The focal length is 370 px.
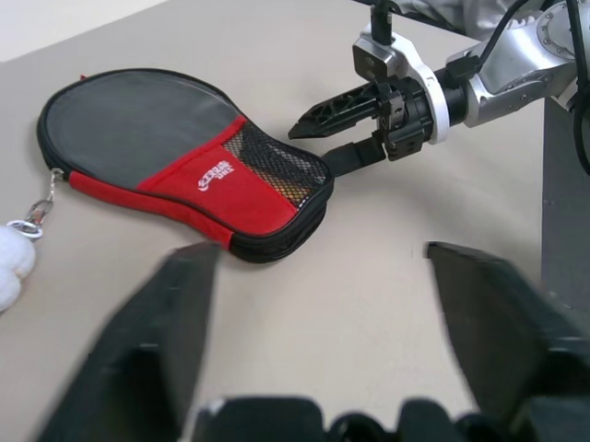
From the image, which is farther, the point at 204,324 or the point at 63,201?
the point at 63,201

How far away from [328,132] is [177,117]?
0.154m

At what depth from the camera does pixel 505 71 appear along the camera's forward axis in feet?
0.887

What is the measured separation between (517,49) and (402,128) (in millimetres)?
99

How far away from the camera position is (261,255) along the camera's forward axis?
27.5 centimetres

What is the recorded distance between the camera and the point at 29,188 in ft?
0.943

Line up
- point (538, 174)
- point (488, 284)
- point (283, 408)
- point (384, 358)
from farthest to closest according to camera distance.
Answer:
point (538, 174) > point (384, 358) > point (488, 284) > point (283, 408)

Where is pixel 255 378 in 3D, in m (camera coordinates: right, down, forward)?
(-0.024, 0.097, 0.226)

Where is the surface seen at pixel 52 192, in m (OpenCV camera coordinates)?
(-0.194, -0.024, 0.287)

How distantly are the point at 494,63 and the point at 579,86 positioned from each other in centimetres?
5.8

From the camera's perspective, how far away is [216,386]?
0.220 m

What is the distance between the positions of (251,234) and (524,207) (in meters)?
0.280

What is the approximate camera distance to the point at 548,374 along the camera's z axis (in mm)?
65

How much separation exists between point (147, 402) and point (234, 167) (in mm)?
261

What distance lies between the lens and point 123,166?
0.304 metres

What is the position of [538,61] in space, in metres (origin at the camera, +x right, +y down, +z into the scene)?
(0.178, -0.119, 0.261)

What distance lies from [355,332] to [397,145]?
15.1cm

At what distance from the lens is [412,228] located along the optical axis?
1.055 ft

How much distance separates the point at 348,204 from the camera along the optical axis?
33.0 cm

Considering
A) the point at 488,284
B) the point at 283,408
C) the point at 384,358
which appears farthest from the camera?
the point at 384,358

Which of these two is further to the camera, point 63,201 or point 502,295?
point 63,201

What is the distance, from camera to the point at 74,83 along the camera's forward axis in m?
0.367
